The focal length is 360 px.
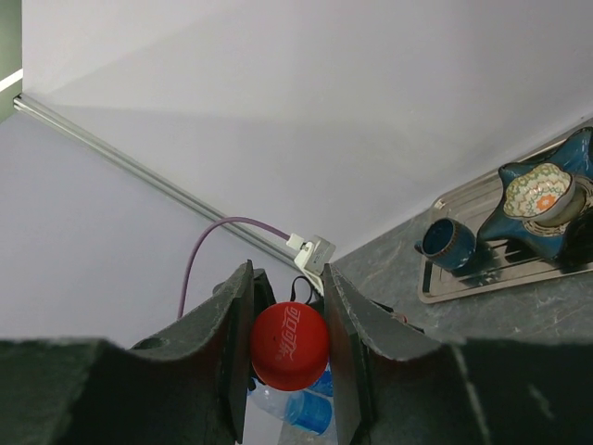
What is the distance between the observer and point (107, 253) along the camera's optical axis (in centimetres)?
87.6

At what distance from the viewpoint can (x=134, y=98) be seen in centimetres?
83.8

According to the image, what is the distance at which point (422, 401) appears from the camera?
0.043 m

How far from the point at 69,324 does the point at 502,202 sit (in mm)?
880

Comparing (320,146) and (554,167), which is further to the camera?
(320,146)

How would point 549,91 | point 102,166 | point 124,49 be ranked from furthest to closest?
point 102,166
point 124,49
point 549,91

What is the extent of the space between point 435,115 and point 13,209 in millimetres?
924

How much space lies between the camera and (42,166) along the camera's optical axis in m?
0.877

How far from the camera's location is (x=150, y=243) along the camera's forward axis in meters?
0.946

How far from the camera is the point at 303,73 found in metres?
0.687

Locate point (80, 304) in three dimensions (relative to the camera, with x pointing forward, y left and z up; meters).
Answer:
(0.800, 0.478, -0.181)

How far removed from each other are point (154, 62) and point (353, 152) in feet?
1.513

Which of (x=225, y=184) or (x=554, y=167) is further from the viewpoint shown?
(x=225, y=184)

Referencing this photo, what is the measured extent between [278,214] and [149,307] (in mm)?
408

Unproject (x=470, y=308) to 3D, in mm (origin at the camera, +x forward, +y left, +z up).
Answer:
(580, -282, -137)

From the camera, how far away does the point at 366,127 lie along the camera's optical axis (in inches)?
29.06

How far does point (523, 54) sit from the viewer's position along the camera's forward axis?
1.854 feet

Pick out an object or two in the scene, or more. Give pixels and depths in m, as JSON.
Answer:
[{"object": "red cap", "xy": [289, 346], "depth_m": 0.120}]
